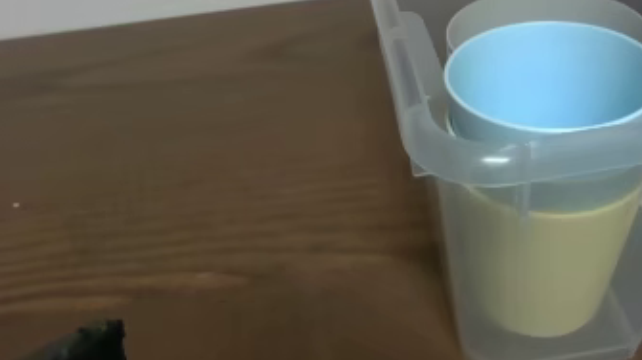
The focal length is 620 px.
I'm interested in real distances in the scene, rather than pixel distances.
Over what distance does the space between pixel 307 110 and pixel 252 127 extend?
4.1cm

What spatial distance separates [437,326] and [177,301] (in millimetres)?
133

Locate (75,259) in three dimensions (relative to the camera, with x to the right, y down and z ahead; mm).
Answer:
(-133, 43, 372)

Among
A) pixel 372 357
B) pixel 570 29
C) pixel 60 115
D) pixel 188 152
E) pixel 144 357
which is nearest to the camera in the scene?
pixel 570 29

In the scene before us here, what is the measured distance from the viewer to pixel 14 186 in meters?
0.436

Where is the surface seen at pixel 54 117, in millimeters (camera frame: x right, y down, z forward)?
(-197, -48, 496)

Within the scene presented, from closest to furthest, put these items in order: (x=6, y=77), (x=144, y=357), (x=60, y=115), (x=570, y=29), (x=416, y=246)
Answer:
1. (x=570, y=29)
2. (x=144, y=357)
3. (x=416, y=246)
4. (x=60, y=115)
5. (x=6, y=77)

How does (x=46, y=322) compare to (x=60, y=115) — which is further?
(x=60, y=115)

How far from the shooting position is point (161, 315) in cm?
33.0

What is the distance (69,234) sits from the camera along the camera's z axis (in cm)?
38.9

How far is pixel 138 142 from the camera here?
454 millimetres

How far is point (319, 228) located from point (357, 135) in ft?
0.292

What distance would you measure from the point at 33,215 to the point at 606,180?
345mm

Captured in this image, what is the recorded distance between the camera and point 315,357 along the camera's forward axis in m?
0.294

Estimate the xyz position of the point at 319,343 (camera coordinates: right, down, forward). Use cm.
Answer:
(0.1, 7.6, 29.9)

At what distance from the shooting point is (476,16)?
0.393 metres

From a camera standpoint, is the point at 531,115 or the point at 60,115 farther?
the point at 60,115

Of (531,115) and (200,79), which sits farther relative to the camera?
(200,79)

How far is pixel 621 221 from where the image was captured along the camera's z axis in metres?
0.201

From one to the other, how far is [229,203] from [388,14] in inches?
7.03

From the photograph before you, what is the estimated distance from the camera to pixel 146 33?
591 mm

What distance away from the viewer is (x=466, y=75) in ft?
0.757

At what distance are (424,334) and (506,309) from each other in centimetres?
6.1
